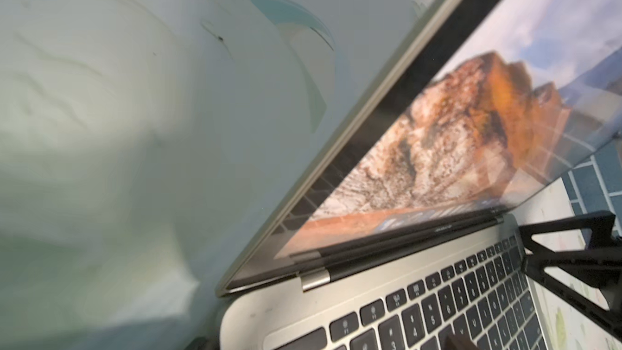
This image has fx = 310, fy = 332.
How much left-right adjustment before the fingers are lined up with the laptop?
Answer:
right by 1.0 inches
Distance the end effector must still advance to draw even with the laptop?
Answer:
2.0 inches
